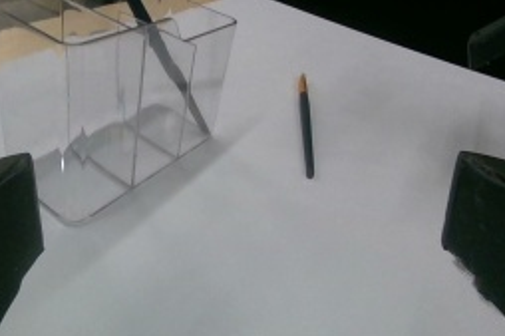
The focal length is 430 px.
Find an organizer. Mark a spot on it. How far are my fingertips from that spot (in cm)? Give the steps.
Where the fingertips would meet: at (236, 169), depth ≈ 11.4 cm
Organizer: at (110, 78), depth ≈ 18.9 cm
Forward = object depth - fingertip depth = 18.9 - 11.4 = 7.5 cm
Right of the fingertips ≈ -4.8 cm
Down from the fingertips ≈ -3.5 cm
Distance = √(forward² + right² + down²) = √(7.5² + (-4.8)² + (-3.5)²) = 9.6 cm
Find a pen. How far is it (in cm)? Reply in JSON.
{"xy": [303, 78], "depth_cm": 39.2}
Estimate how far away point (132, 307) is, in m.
0.190
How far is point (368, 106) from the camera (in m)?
0.384
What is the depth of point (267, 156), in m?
0.298
